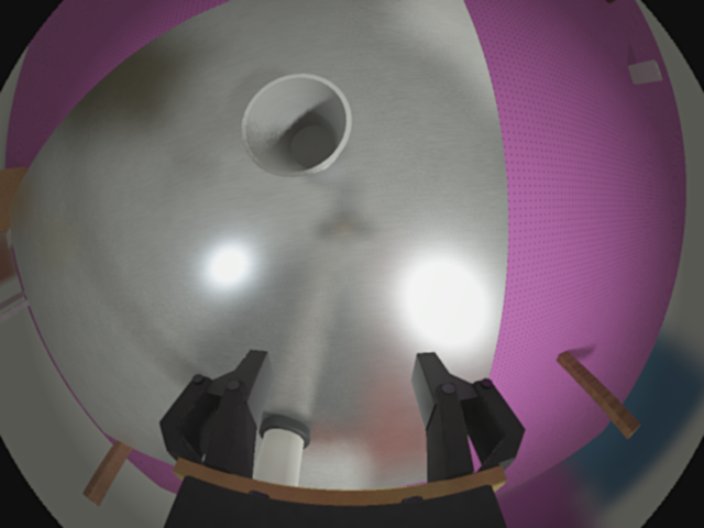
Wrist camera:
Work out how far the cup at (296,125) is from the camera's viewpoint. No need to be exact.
20 cm.
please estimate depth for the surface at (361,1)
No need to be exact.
16 cm.
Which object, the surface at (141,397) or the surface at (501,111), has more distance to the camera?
The surface at (501,111).
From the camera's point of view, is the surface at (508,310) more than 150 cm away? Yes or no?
No.
